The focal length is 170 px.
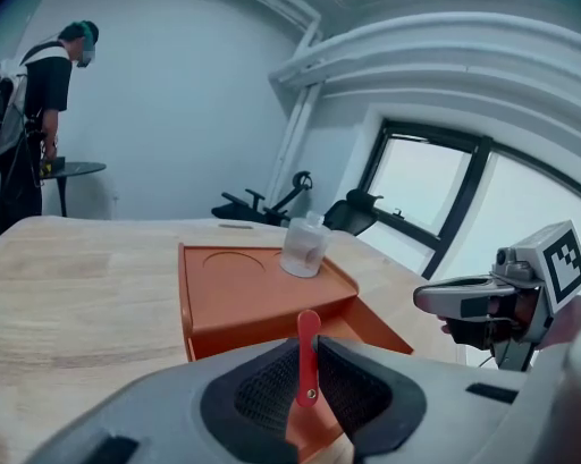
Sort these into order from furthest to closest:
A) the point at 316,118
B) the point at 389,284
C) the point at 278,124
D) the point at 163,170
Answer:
the point at 278,124
the point at 316,118
the point at 163,170
the point at 389,284

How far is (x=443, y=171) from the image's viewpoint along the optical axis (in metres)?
1.038

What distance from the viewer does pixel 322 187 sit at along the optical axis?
1618mm

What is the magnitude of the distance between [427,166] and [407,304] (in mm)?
1312

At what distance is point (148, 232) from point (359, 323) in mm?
493

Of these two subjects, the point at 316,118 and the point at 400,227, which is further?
the point at 316,118

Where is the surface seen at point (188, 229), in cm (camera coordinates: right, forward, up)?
(-27.3, 43.1, 1.1)

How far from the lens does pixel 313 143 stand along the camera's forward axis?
1.762 metres

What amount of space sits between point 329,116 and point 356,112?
338 millimetres

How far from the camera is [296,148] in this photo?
5.640 ft

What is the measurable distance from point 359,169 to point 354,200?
40.3 centimetres

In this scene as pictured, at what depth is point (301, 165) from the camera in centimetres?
189.3

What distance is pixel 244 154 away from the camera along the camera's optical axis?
75.87 inches

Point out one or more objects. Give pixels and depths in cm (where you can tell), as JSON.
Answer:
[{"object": "small red strip", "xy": [306, 354]}, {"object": "box", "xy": [264, 292], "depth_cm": 19.3}, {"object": "jar", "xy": [304, 245], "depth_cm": 23.2}, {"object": "window", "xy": [445, 205]}]

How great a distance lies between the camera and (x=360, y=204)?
1232 millimetres

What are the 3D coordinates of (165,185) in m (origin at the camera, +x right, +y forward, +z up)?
(-1.318, 1.607, 0.516)

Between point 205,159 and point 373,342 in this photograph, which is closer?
point 373,342

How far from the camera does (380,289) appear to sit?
0.441 meters
